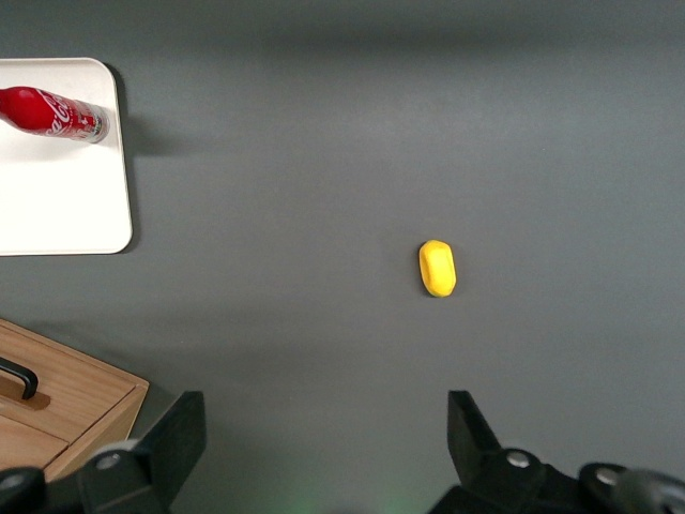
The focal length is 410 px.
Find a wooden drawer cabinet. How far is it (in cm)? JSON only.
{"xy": [64, 397], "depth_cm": 53.1}
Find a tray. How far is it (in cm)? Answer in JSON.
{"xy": [59, 203], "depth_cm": 59.0}
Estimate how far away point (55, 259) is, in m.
0.605
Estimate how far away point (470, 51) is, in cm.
55.8
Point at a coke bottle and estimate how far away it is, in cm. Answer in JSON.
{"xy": [50, 115], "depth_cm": 46.3}
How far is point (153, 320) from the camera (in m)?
0.622
